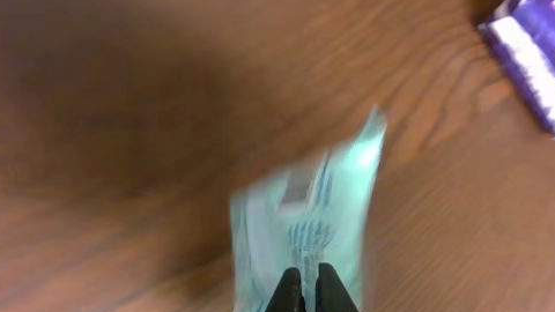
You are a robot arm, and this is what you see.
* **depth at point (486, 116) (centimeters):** 31.8
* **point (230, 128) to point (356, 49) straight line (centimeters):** 12.0
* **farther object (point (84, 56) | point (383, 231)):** point (383, 231)
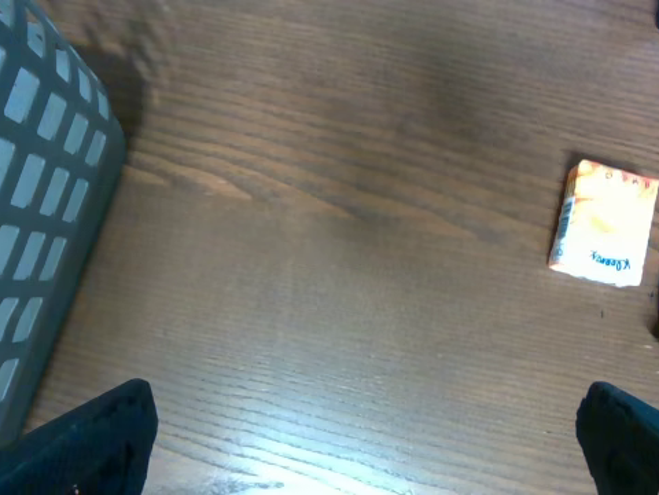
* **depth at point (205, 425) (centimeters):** 31.0
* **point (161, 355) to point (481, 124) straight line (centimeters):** 28.4
